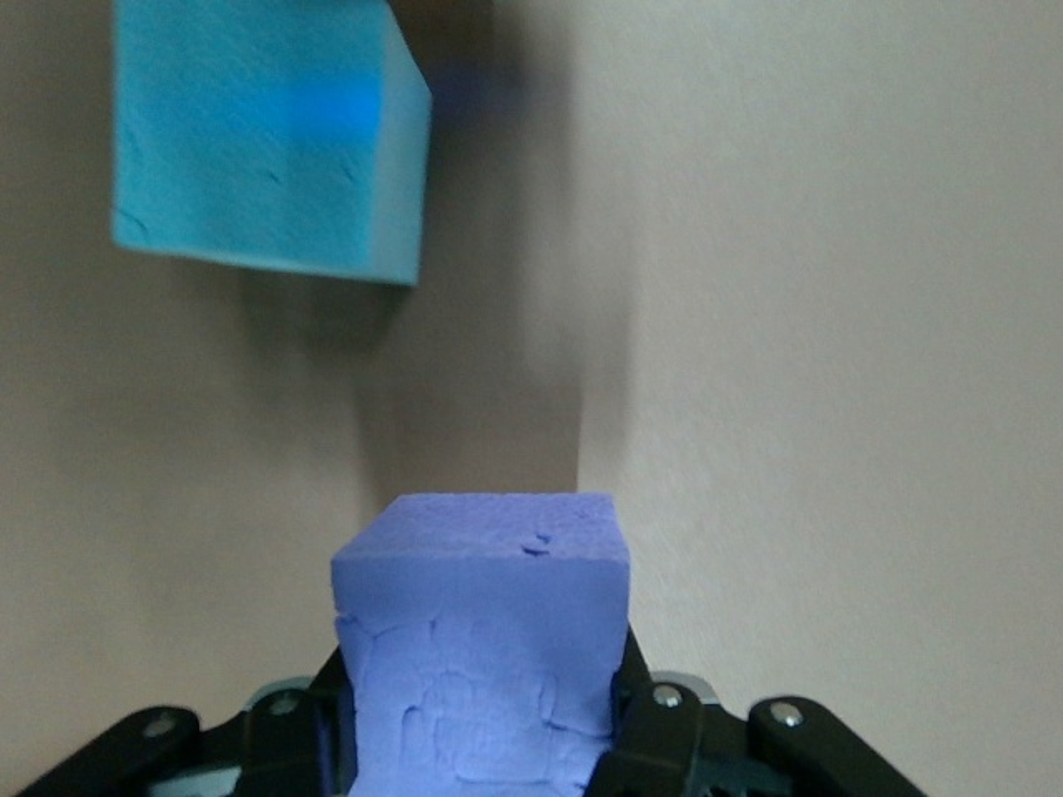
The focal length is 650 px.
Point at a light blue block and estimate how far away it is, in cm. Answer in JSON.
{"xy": [271, 117], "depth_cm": 14.0}
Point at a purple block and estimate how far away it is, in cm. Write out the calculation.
Position in the image: (482, 605)
Endpoints: (341, 645), (623, 645)
Size in pixels = 623 - 341 = 282 px
Physical size ≈ 5.3 cm
Distance = focal length × physical size / size in pixels = 650 × 5.3 / 282 = 12.2 cm
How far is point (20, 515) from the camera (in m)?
0.216
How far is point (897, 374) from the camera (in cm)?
20.7
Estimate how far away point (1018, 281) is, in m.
0.203
